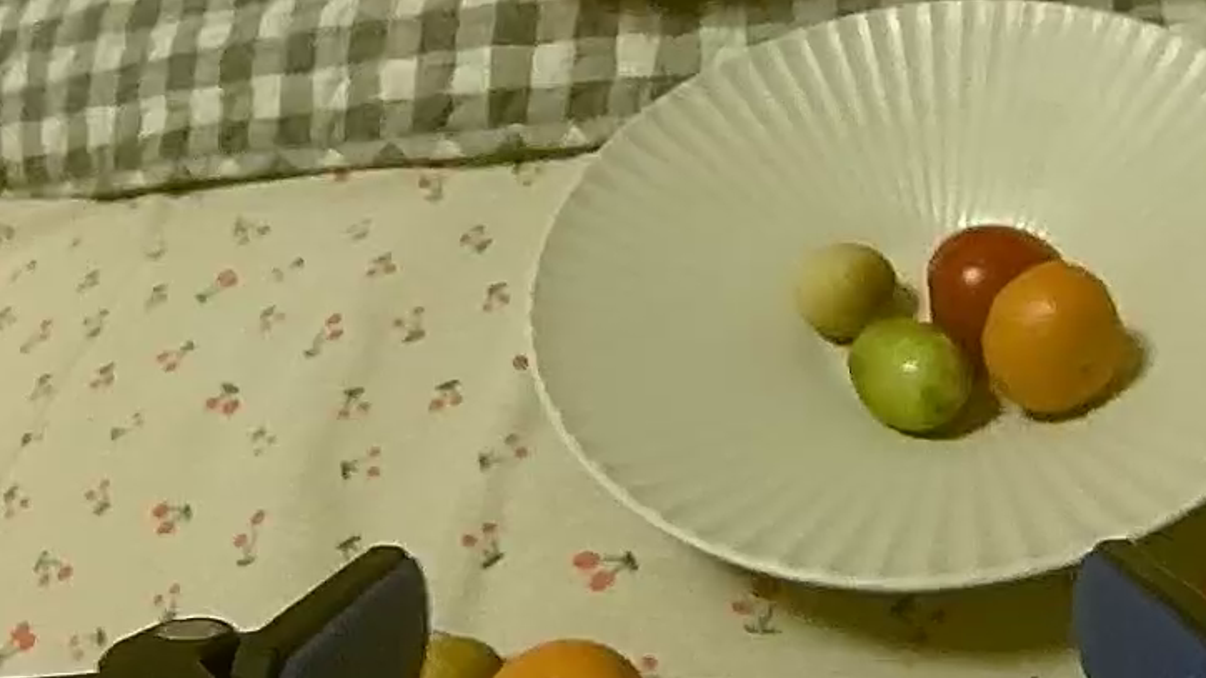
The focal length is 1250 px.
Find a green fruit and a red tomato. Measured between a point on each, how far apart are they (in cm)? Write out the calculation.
Green fruit: at (908, 373), depth ≈ 30.2 cm
Red tomato: at (986, 277), depth ≈ 31.5 cm
Offset in the image plane ≈ 3.2 cm
Depth offset = 31.5 - 30.2 = 1.3 cm
Total distance = sqrt(offset in the image plane^2 + depth offset^2) = sqrt(3.2^2 + 1.3^2) = 3.5 cm
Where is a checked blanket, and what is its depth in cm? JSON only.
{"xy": [254, 17], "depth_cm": 47.8}
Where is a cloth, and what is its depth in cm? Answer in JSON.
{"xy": [85, 380], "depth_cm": 41.8}
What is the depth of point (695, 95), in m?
0.39
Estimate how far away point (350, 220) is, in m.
0.45
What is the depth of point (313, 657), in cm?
10.1
